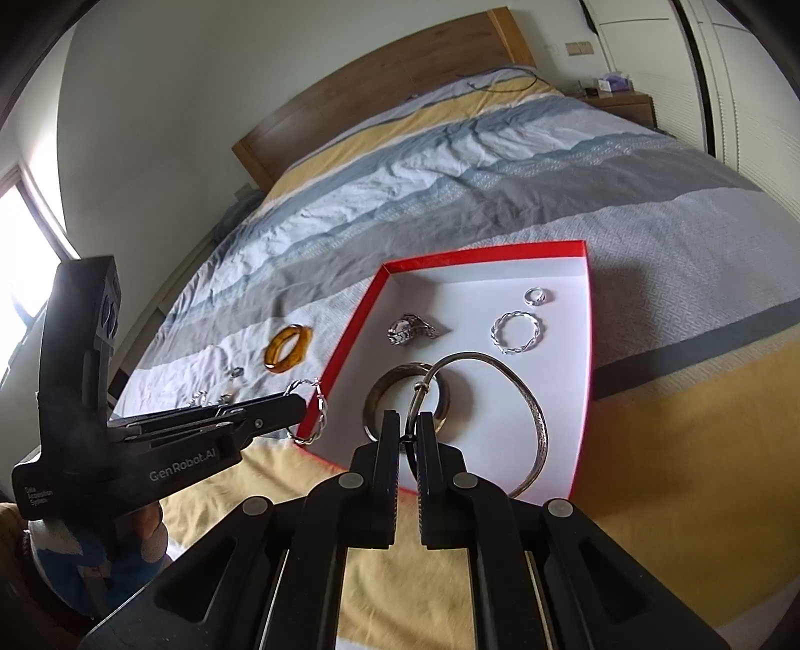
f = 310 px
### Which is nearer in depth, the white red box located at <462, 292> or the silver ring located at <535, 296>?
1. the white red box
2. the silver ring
2. the silver ring

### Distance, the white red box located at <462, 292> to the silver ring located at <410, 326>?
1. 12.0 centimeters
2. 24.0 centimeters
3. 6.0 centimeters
3. 6.0 centimeters

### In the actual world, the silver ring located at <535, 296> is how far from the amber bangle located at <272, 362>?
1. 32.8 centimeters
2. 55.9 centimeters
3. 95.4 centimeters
1. 32.8 centimeters

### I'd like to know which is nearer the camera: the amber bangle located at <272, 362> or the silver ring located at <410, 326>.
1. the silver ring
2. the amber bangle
1. the silver ring

